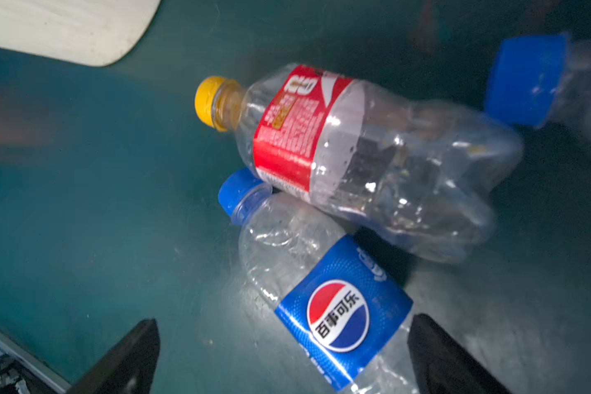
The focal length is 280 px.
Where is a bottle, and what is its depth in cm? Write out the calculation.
Position in the image: (336, 299)
Edge pixels: (293, 334), (381, 268)
Size in the image = sqrt((381 - 293)^2 + (334 - 268)^2) = 110 px
Actual size: about 5.0 cm
Distance from the camera = focal length * actual size / size in the image = 280 * 5.0 / 110 = 12.7 cm
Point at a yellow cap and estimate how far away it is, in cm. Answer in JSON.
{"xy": [211, 84], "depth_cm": 16.8}
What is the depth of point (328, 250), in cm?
13.5
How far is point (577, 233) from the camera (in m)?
0.122
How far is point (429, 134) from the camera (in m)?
0.111
